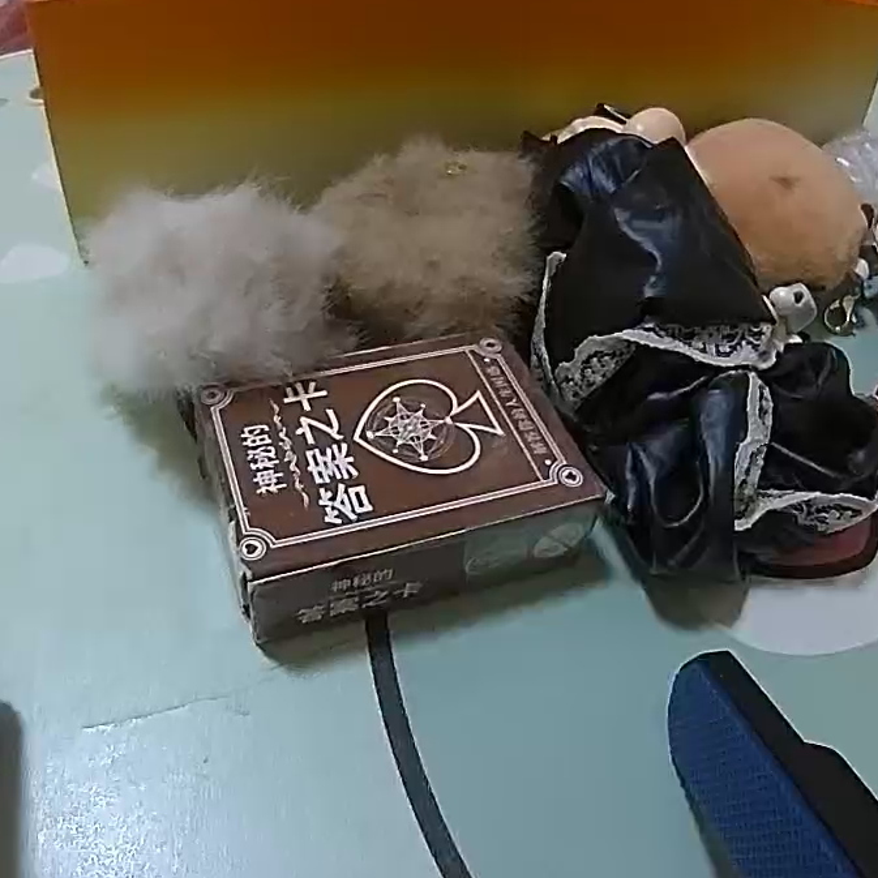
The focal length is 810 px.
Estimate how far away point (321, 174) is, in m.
0.172
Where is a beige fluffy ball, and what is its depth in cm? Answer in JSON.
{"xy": [440, 238], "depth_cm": 13.6}
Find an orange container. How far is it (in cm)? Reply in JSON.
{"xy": [453, 68], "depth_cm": 15.8}
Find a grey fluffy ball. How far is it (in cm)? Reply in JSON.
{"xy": [205, 296], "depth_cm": 11.8}
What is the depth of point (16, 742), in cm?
10.4
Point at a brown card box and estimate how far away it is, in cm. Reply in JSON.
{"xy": [401, 479], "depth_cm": 11.2}
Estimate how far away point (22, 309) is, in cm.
17.0
